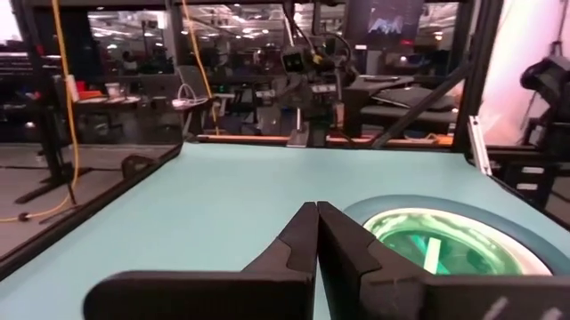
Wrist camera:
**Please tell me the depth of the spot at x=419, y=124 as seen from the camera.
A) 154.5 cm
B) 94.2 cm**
B

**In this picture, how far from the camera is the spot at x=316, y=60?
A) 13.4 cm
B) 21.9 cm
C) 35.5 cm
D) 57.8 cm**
D

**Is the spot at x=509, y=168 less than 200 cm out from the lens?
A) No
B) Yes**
B

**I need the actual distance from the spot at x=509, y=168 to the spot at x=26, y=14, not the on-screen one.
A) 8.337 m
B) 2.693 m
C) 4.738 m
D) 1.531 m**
B

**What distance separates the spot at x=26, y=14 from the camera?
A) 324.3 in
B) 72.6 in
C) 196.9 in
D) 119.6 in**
B

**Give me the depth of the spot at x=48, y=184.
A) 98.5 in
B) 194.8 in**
A

